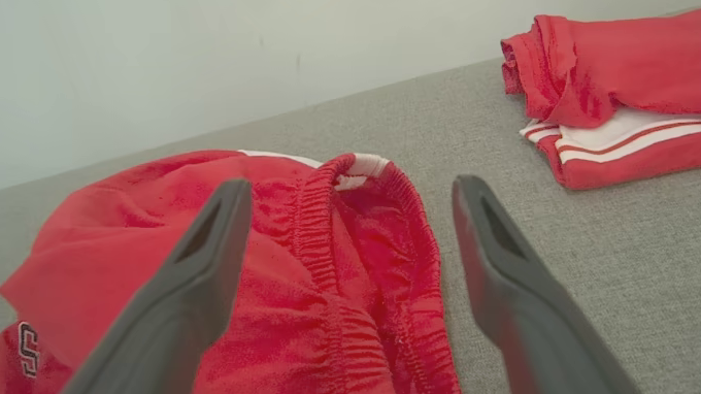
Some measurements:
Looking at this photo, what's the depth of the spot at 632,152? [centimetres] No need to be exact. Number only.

25

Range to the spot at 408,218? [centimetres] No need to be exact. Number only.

24

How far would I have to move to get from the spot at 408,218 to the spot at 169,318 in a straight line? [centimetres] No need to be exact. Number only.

18

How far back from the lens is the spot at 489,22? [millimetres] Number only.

572

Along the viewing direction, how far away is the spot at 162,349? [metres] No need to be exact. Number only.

0.07

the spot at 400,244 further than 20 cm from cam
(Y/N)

Y

